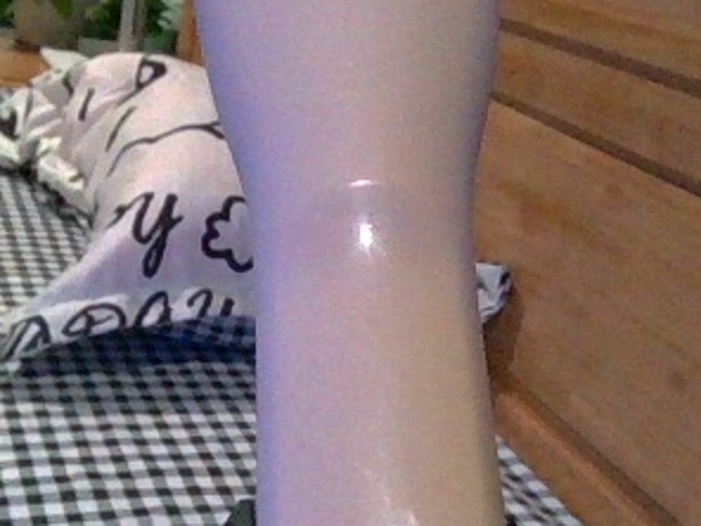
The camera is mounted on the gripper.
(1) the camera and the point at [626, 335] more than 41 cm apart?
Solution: Yep
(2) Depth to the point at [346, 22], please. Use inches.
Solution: 4.0 in from the camera.
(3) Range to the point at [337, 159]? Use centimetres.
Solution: 9.7 cm, roughly.
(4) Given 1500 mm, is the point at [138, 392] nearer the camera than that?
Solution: Yep
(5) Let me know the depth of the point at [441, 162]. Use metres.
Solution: It's 0.100 m away.
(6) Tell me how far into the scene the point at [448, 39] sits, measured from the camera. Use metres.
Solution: It's 0.104 m away.
